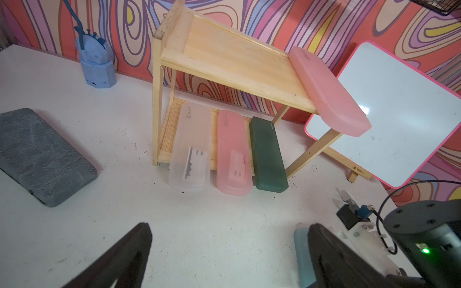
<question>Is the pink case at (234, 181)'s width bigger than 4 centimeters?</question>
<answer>Yep.</answer>
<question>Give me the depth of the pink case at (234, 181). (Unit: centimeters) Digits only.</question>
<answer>32.3</answer>
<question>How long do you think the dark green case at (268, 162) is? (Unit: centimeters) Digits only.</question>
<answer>19.8</answer>
